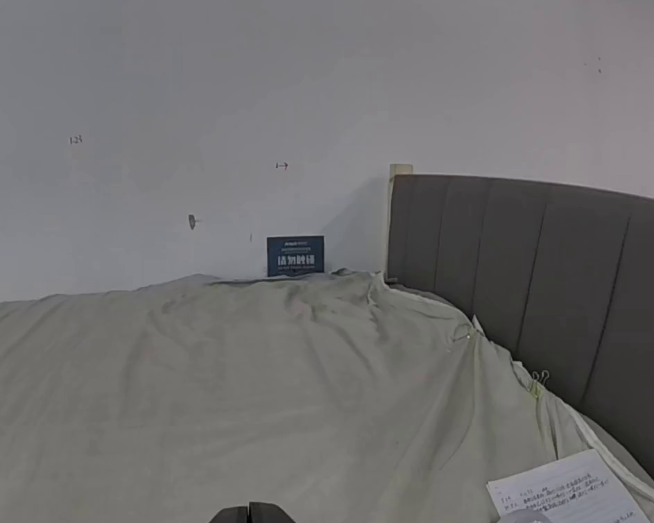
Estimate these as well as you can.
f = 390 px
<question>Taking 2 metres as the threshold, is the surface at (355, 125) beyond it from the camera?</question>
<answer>nope</answer>
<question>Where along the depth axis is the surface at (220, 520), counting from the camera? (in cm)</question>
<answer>about 8.3 centimetres</answer>
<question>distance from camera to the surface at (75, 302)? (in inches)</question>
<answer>about 35.4 inches</answer>
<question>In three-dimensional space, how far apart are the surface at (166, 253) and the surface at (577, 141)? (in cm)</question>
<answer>about 161.3 centimetres</answer>
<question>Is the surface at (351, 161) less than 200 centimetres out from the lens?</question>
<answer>yep</answer>
